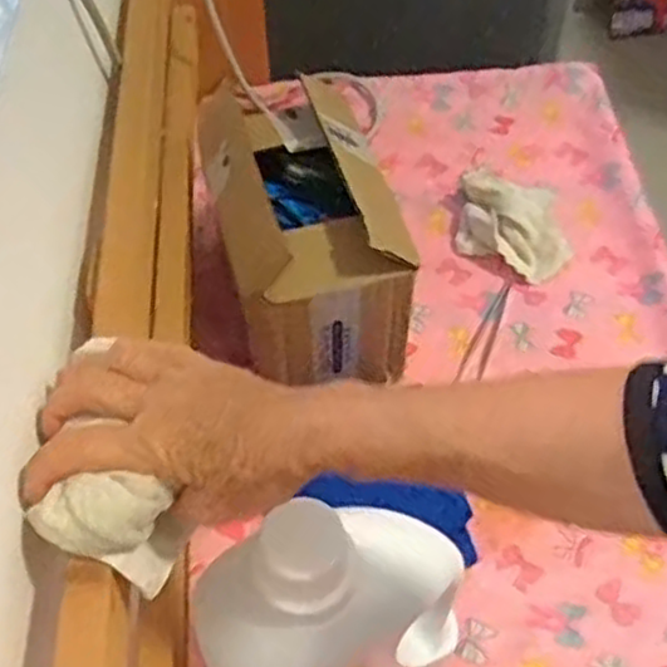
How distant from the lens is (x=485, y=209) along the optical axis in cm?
89.7

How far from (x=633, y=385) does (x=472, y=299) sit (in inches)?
21.22

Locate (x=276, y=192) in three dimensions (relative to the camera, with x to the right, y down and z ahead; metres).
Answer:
(-0.049, -0.122, 0.751)

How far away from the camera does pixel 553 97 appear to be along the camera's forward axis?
103.7 centimetres

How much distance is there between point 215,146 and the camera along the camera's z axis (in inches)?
29.17

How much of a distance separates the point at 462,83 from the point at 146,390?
74.5 cm

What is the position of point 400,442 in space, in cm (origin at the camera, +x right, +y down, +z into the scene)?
(2.7, 4.4, 35.7)

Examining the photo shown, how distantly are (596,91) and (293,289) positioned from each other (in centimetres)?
53.4

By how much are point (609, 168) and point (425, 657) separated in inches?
22.52

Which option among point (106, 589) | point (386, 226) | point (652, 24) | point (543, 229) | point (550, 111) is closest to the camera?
point (106, 589)

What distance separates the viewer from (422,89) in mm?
1037

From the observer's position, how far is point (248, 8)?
3.069 ft

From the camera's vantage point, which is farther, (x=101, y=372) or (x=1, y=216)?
(x=1, y=216)

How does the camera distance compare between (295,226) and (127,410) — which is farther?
(295,226)

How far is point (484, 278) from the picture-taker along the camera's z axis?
88.7 centimetres

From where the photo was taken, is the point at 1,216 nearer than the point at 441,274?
Yes

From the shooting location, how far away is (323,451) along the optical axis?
0.368m

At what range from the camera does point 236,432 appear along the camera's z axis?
382 millimetres

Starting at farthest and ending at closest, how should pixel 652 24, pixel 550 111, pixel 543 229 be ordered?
pixel 652 24 → pixel 550 111 → pixel 543 229

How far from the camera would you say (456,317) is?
862 millimetres

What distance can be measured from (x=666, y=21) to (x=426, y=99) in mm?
1056

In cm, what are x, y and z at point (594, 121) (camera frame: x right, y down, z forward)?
(29.6, -24.1, 99.9)

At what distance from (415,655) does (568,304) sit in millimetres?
386
